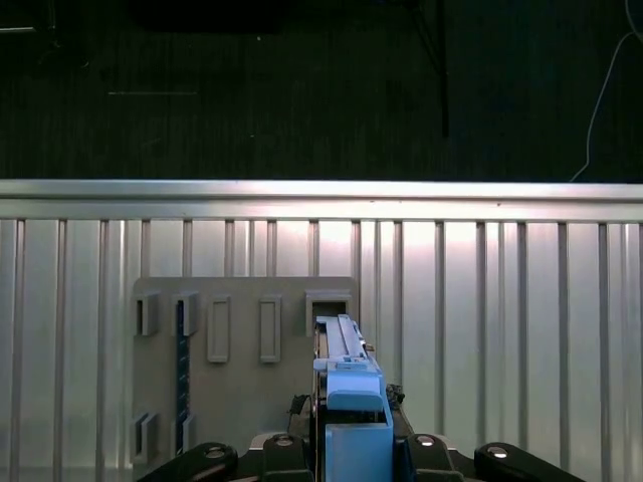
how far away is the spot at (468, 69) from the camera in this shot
Around 1208mm.
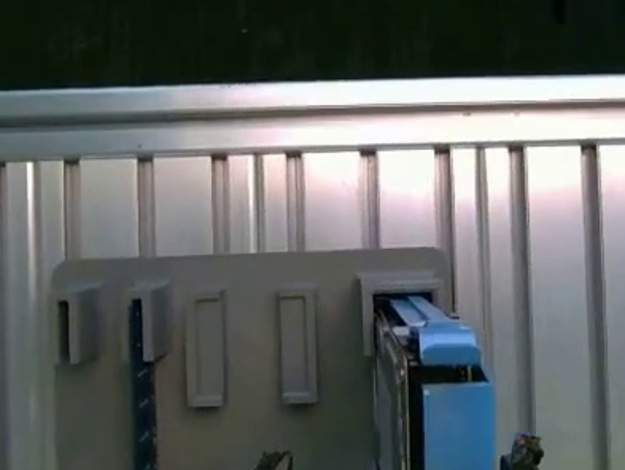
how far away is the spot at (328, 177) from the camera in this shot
Around 336mm.
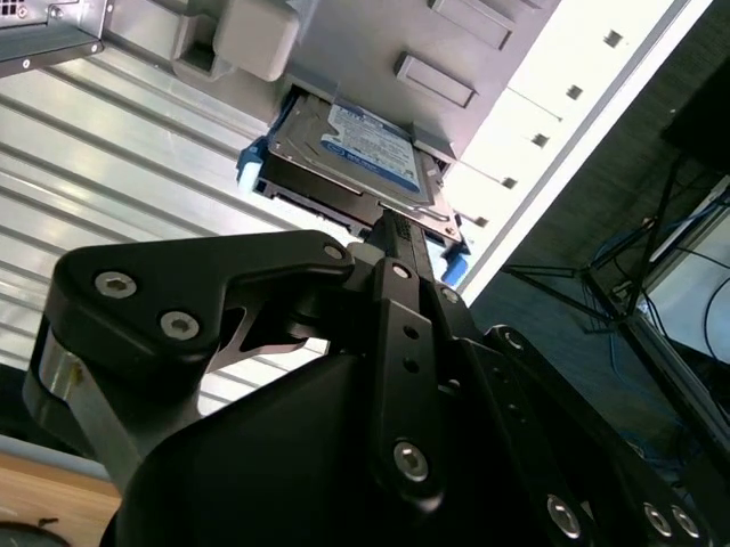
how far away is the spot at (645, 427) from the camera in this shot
Around 1764mm.
